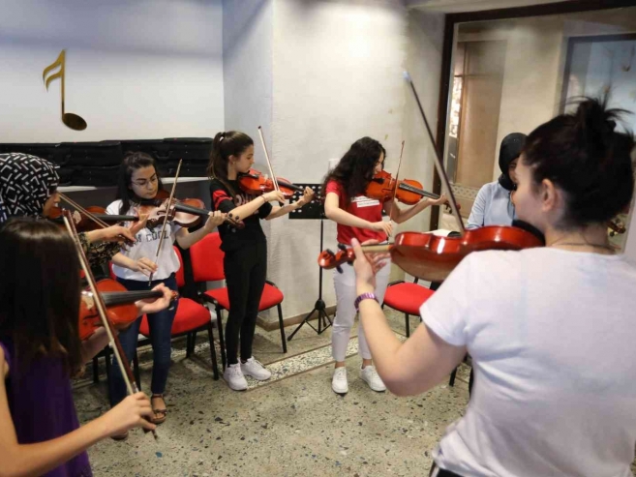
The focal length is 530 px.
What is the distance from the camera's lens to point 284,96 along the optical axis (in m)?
3.64

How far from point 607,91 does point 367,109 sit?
311 centimetres

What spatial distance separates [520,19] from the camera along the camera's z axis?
156 inches

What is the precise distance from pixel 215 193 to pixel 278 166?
919mm

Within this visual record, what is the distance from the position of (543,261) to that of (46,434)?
1.20 metres

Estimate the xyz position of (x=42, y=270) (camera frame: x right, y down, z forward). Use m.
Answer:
(-0.65, 0.07, 1.24)

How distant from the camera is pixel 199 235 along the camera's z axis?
2846 mm

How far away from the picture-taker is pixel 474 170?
4.39 metres

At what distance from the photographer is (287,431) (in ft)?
9.22

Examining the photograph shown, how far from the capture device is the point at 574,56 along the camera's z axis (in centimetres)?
371

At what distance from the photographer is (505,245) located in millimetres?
1203

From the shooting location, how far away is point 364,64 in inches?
157

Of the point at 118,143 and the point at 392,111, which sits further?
the point at 392,111

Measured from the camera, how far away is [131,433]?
2771 millimetres

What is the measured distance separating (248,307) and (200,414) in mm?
652

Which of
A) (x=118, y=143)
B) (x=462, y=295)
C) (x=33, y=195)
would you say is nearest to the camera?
(x=462, y=295)

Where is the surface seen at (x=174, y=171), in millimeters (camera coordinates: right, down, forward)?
(-949, -442, 3516)

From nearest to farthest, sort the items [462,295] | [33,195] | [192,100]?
[462,295], [33,195], [192,100]

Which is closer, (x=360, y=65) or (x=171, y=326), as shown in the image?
(x=171, y=326)

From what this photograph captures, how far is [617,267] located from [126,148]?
3022 mm

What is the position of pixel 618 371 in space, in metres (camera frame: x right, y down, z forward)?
(0.51, 0.23, 0.93)

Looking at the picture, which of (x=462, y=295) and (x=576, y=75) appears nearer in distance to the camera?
(x=462, y=295)

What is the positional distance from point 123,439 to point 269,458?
0.77m
